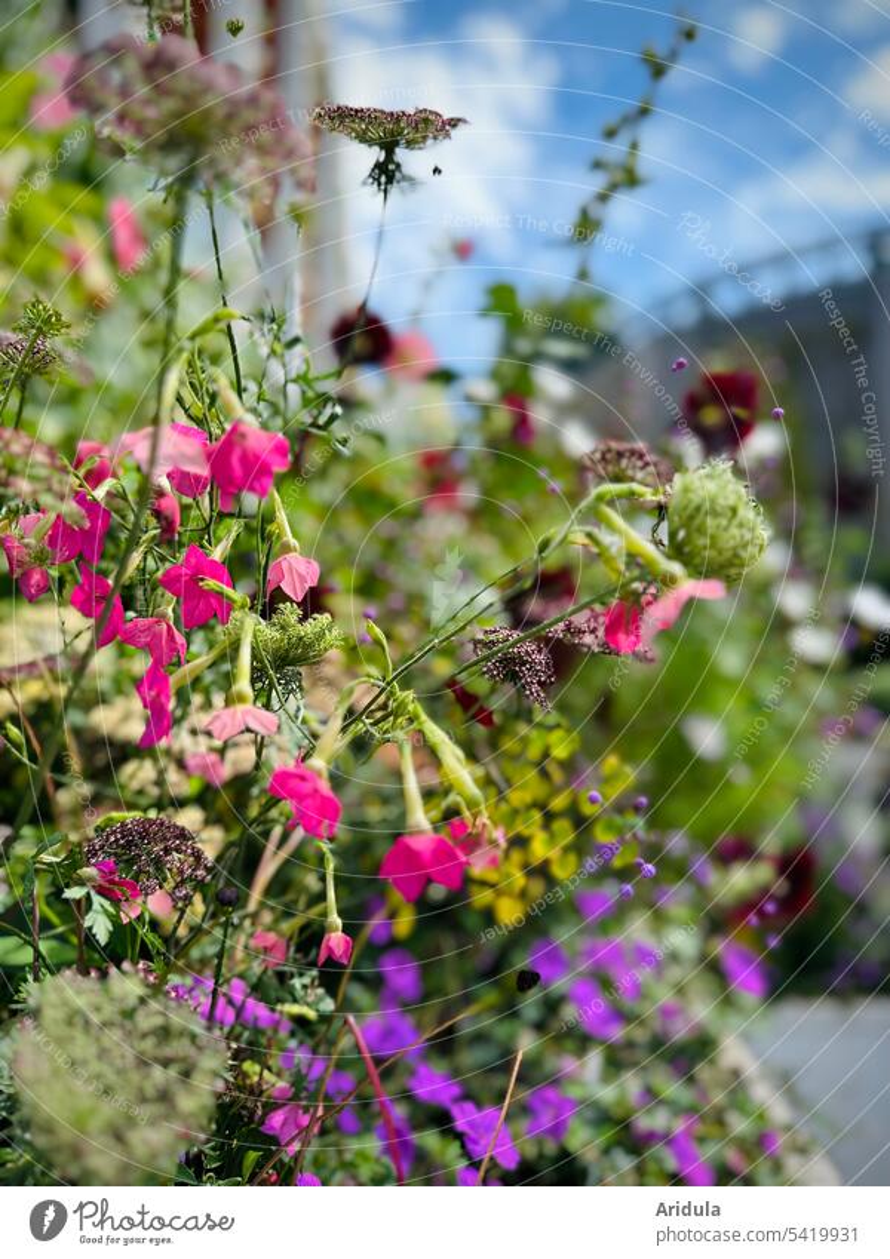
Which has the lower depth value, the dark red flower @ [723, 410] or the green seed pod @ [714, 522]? green seed pod
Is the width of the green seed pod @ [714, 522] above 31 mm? yes
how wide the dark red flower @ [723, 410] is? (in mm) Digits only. 52
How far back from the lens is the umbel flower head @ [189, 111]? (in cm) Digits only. 57.9
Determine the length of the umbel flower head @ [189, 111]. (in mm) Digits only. 91
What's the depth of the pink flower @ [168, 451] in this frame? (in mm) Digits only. 625
